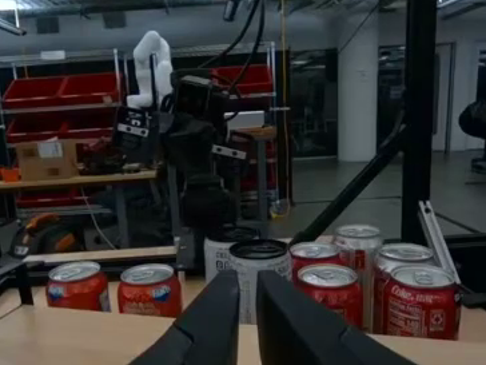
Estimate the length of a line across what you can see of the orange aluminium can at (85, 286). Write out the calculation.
True span ≈ 6.2 cm
Endpoints: (48, 286), (107, 286)
Apparent span = 107 − 48 = 59 px
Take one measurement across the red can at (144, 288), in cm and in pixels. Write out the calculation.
True span ≈ 6.2 cm
Endpoints: (119, 286), (180, 292)
Apparent span = √((180 − 119)² + (292 − 286)²) = 61 px
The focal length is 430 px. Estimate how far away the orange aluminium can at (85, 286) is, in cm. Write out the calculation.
Distance = focal length × true span / apparent span = 430 × 6.2 / 59 = 45.2 cm
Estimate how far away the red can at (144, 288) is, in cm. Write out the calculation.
Distance = focal length × true span / apparent span = 430 × 6.2 / 61 = 43.7 cm
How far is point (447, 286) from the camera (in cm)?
37.5
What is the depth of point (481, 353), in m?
0.242
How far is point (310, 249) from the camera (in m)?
0.485
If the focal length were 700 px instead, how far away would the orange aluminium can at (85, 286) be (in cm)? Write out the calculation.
Distance = focal length × true span / apparent span = 700 × 6.2 / 59 = 73.6 cm
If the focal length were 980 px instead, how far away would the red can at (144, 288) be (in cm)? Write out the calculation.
Distance = focal length × true span / apparent span = 980 × 6.2 / 61 = 99.6 cm
